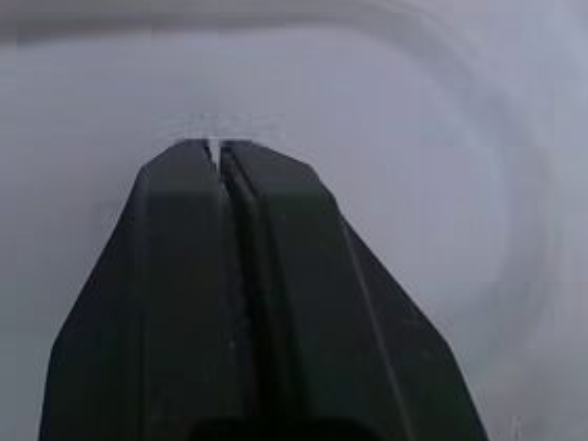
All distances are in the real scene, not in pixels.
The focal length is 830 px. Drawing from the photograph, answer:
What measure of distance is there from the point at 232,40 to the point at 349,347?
0.060 m

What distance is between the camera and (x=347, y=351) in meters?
0.066

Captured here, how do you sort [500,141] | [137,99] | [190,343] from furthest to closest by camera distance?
[500,141]
[137,99]
[190,343]

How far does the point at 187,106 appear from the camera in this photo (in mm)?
106

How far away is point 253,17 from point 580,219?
63 millimetres

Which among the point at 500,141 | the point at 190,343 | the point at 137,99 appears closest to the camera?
the point at 190,343

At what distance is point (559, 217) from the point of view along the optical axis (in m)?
0.140

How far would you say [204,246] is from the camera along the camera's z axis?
0.071 metres

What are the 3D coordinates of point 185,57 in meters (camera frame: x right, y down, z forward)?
(-0.014, -0.021, 0.108)

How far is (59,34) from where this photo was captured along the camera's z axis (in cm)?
9.8

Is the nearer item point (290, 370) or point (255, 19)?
point (290, 370)

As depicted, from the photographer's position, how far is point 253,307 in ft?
0.227

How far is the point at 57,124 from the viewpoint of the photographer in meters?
0.095

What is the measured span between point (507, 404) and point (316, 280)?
59 mm

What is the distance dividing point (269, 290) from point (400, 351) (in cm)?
1.1

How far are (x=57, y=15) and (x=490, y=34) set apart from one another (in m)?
0.078

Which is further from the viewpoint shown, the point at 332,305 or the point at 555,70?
the point at 555,70

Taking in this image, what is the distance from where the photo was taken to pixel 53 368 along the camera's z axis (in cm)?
6.6

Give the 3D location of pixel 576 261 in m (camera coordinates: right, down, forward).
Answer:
(0.043, 0.006, 0.139)

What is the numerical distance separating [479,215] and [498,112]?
2.0 centimetres

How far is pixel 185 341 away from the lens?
63 millimetres

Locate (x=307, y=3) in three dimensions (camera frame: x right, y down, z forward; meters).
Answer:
(0.002, -0.033, 0.124)
